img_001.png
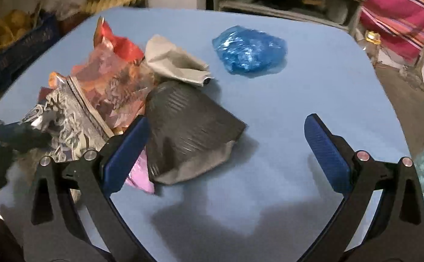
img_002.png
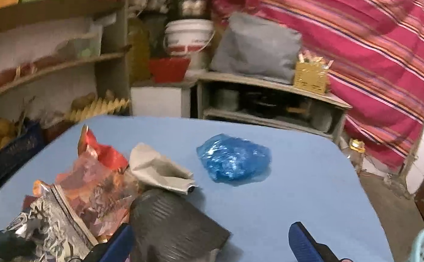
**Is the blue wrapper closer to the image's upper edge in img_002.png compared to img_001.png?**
no

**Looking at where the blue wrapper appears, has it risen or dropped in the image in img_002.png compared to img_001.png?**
dropped

